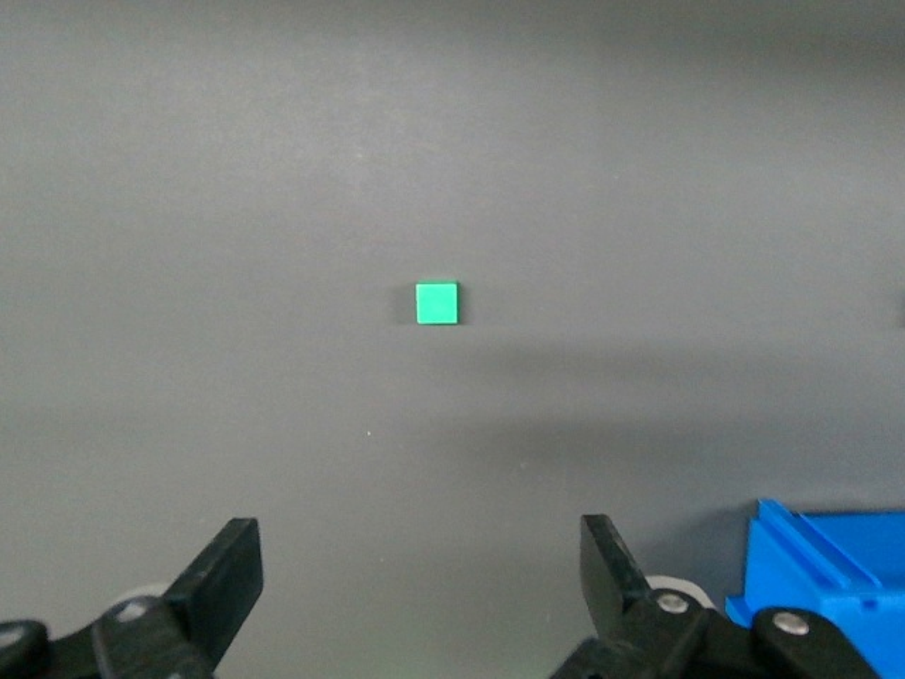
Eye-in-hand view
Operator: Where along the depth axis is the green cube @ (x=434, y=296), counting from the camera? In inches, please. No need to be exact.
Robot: It's about 20in away.
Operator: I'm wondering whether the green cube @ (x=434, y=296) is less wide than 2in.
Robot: yes
